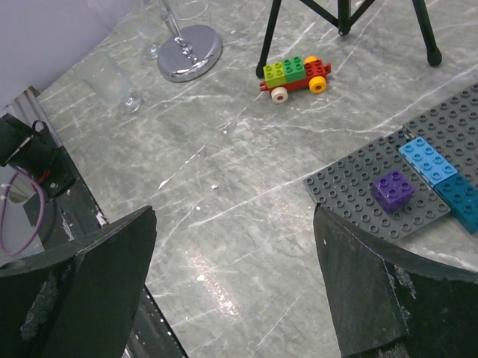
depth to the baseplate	37.9 cm
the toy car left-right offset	Right by 8.4 cm
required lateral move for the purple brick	Right
